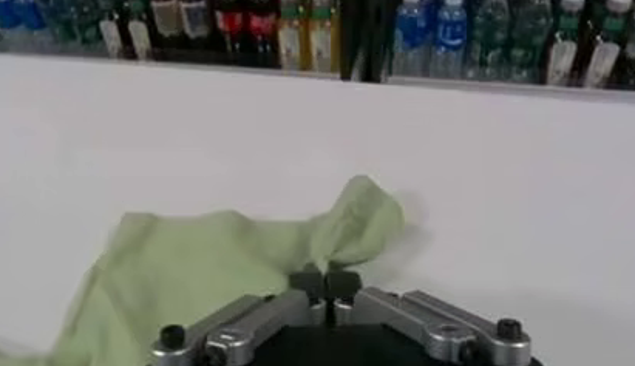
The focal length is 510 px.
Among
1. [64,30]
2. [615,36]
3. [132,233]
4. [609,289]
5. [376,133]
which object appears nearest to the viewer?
[609,289]

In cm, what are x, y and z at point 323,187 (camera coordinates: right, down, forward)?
(0.3, 0.2, 26.4)

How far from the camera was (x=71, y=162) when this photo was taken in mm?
287

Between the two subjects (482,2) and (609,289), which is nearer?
(609,289)

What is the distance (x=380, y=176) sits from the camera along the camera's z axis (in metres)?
0.267

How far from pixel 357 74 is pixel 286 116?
765 mm

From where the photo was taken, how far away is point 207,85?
332mm

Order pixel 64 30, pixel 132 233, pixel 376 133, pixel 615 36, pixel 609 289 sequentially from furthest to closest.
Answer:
1. pixel 64 30
2. pixel 615 36
3. pixel 376 133
4. pixel 132 233
5. pixel 609 289

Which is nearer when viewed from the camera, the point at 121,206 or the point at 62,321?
the point at 62,321

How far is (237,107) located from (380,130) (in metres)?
0.091

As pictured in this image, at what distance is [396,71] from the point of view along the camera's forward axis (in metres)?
1.073

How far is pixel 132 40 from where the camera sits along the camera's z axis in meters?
1.205

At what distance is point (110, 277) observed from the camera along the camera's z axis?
229 mm

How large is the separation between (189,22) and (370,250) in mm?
1021

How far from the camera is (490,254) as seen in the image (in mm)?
230

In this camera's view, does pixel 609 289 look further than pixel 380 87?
No

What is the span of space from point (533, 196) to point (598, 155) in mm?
52

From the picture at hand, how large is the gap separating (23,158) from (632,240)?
0.323 metres

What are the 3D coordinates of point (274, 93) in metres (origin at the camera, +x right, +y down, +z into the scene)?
(-0.028, -0.057, 0.322)

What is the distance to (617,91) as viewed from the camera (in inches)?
39.34

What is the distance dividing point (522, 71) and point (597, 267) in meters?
0.907

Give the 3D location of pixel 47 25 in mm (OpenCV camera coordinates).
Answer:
(-650, -378, 1189)

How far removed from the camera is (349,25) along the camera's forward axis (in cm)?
99.1
